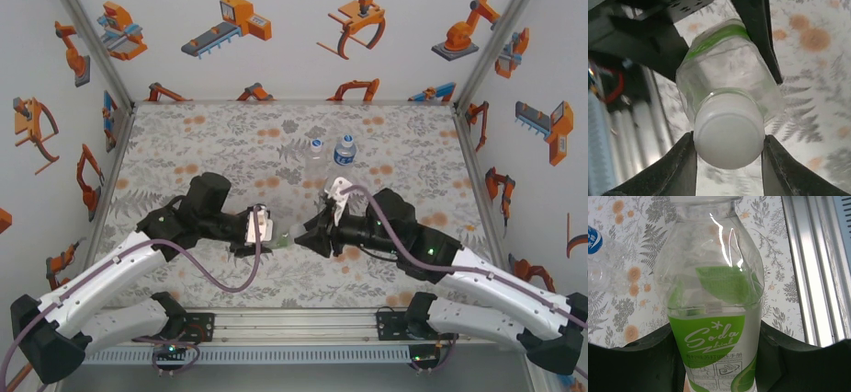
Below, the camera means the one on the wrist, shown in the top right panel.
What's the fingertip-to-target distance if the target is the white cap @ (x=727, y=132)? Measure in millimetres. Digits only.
15

